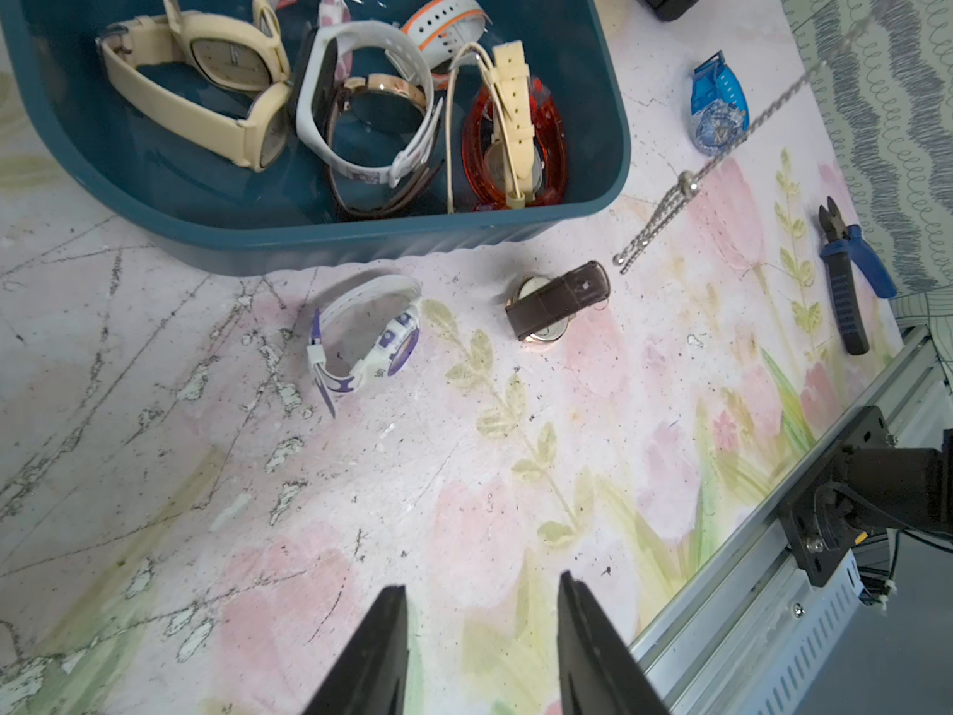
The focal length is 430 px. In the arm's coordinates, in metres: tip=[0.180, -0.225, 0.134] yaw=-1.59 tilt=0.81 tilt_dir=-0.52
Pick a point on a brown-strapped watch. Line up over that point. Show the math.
Brown-strapped watch: at (555, 306)
Going straight down, the gripper lands at: (366, 535)
Error right in the picture ≈ 0.086 m
Error up in the picture ≈ 0.110 m
Picture right, in the arm's axes = (cos(yaw), sin(yaw)) = (cos(-1.59), sin(-1.59)) = (-0.019, -1.000)
Picture up, in the arm's axes = (-sin(yaw), cos(yaw)) = (1.000, -0.019)
Move = error right * picture right + error up * picture up = 0.086 * (-0.019, -1.000) + 0.110 * (1.000, -0.019) = (0.108, -0.088) m
Target = tip + move = (0.180, -0.225) + (0.108, -0.088) = (0.288, -0.313) m
Length of the move = sqrt(0.108^2 + (-0.088)^2) = 0.139 m
Lined up to begin with (within 0.02 m)? 0.139 >= 0.02, so no
